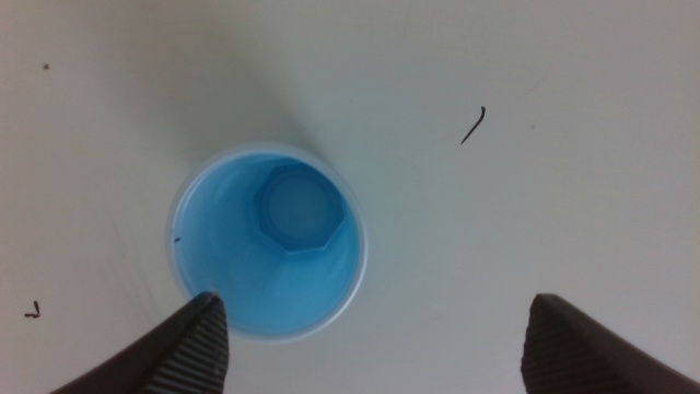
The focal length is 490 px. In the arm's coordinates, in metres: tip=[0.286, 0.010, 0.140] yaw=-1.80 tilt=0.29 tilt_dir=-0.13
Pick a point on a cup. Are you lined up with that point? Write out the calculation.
Cup: pixel (268, 243)
Spot straight below the gripper: (369, 246)
Error right in the picture ≈ -0.050 m
Error up in the picture ≈ 0.003 m
Picture right, in the arm's axes = (cos(yaw), sin(yaw)) = (cos(-1.80), sin(-1.80)) = (-0.227, -0.974)
Picture up, in the arm's axes = (-sin(yaw), cos(yaw)) = (0.974, -0.227)
Move = error right · picture right + error up · picture up = -0.050 · (-0.227, -0.974) + 0.003 · (0.974, -0.227) = (0.014, 0.048) m
New position = tip + move = (0.286, 0.010) + (0.014, 0.048) = (0.300, 0.058) m
Distance to move = √(0.014² + 0.048²) = 0.050 m
Lined up (within 0.02 m)? 0.050 ≥ 0.02, so no
